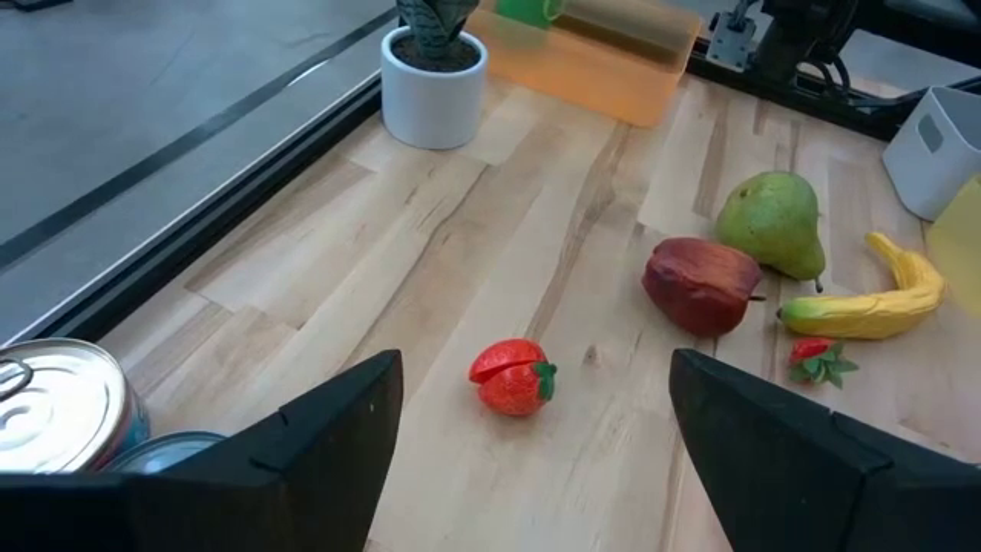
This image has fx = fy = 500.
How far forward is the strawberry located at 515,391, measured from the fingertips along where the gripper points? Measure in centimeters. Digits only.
14.9
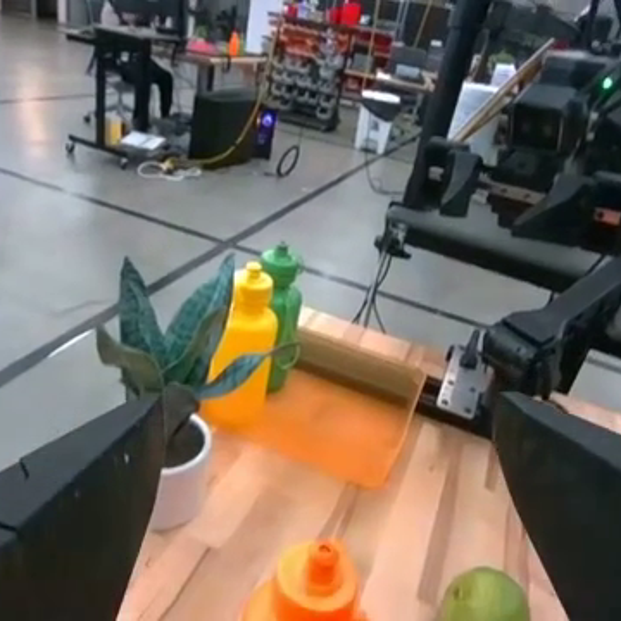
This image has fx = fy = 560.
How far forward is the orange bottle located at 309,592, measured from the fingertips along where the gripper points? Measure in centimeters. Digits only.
13.0
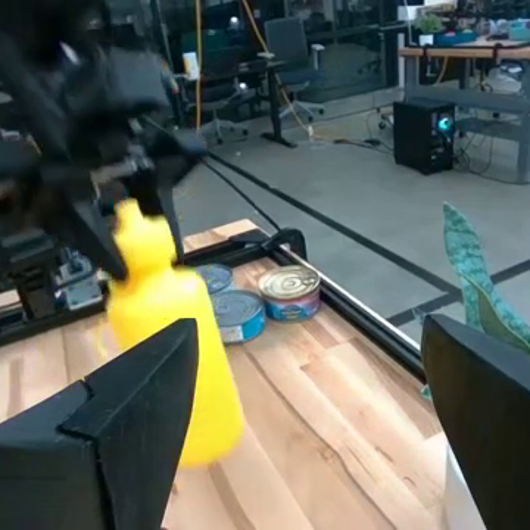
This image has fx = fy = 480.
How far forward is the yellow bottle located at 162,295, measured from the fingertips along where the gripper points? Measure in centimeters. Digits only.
19.7
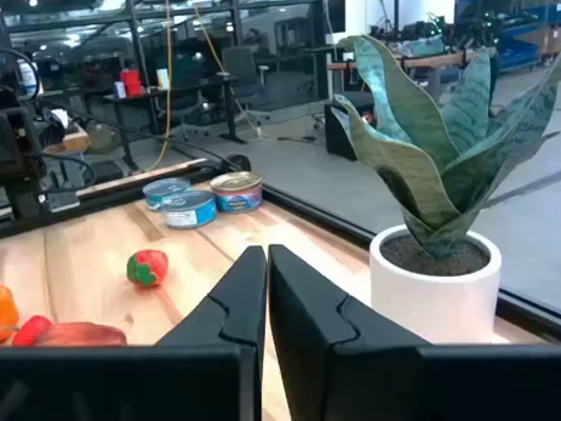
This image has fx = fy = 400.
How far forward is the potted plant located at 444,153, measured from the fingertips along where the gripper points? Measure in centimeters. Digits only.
15.9
